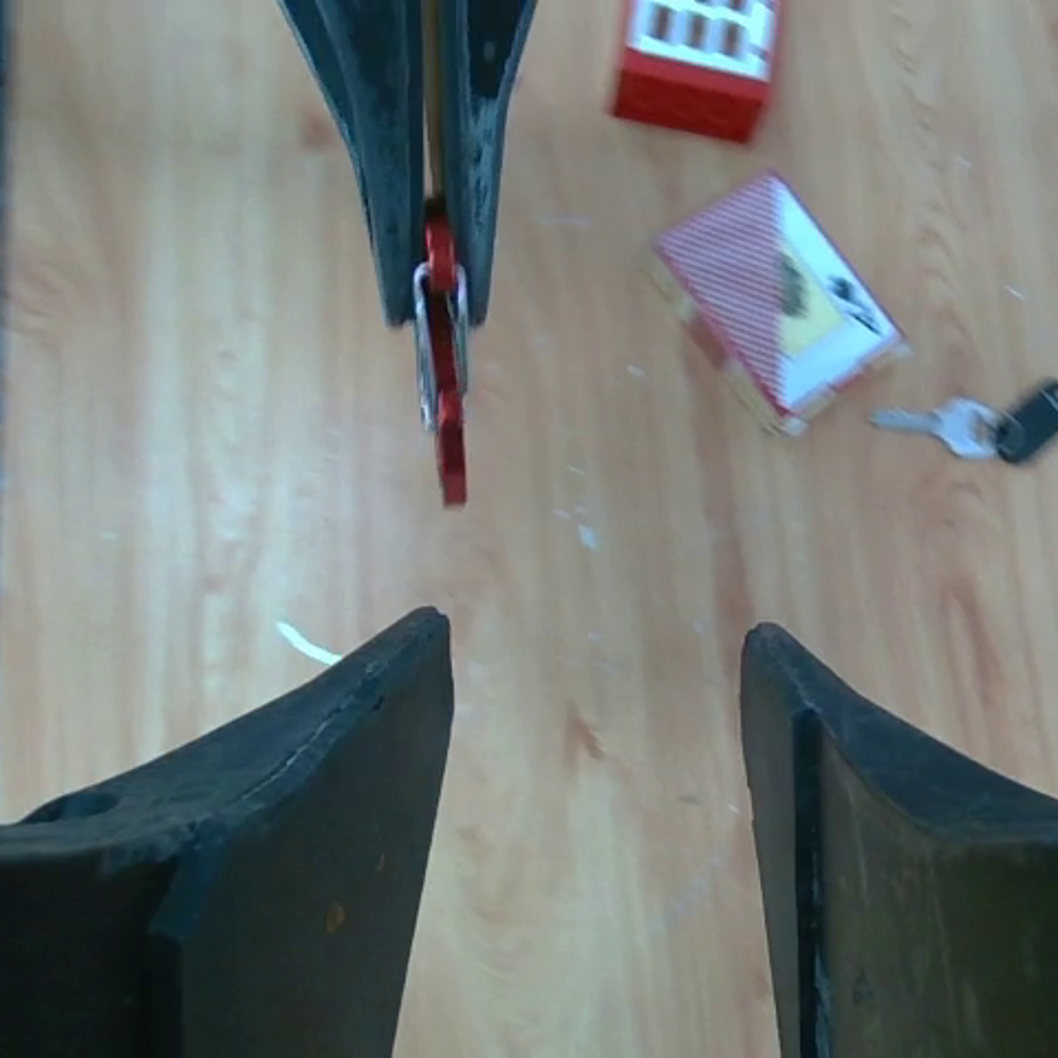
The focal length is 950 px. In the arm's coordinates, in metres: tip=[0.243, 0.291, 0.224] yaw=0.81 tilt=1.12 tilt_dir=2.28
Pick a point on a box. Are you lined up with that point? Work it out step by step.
Box: at (787, 320)
Going straight down, the gripper lands at: (517, 700)
Error right in the image: about 0.100 m
Error up in the image: about 0.145 m
Image right, in the arm's axes = (cos(yaw), sin(yaw)) = (cos(0.81), sin(0.81)) = (0.689, 0.724)
Image up, in the arm's axes = (-sin(yaw), cos(yaw)) = (-0.724, 0.689)
Move = error right * image right + error up * image up = 0.100 * (0.689, 0.724) + 0.145 * (-0.724, 0.689) = (-0.036, 0.172) m
Goal = tip + move = (0.243, 0.291) + (-0.036, 0.172) = (0.207, 0.463) m
Distance to move = sqrt((-0.036)^2 + 0.172^2) = 0.176 m
Lined up (within 0.02 m)? 0.176 >= 0.02, so no
